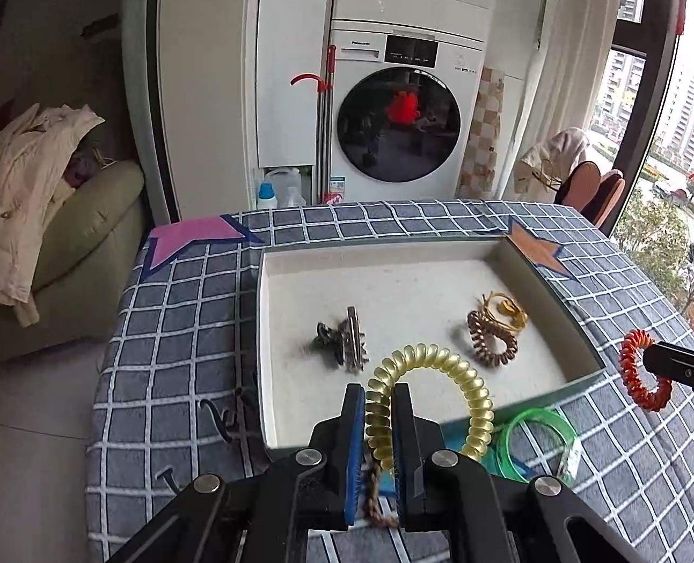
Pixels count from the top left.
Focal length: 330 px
I'd like the distance from the camera to the white tray at [375, 248]. Measure in centimeters. Tell me briefly.
It's 36.0 centimeters away.

Guess how far the washing machine at [400, 125] is from the lens. Measure in centimeters. Tell me briefly.
It's about 119.9 centimeters away.

Seen from the camera, which is farther off, the surface at [146, 517] or the surface at [235, 43]? Tell me briefly.
It's the surface at [235, 43].

is the camera less than 60 centimeters away from the surface at [362, 161]
no

Depth estimate for the surface at [597, 277], please. Measure in centimeters. Tell me briefly.
Roughly 38.7 centimeters.

Depth estimate for the surface at [347, 519], please. Measure in centimeters. Tell me briefly.
5.8 centimeters from the camera.

Along the viewing direction, how far away is the surface at [524, 104], in centimeters? Tell me briefly.
The camera is 130.1 centimeters from the surface at [524, 104].

Along the viewing direction, how far away is the surface at [108, 273], in centimeters? Tell me briefly.
Its depth is about 73.4 centimeters.

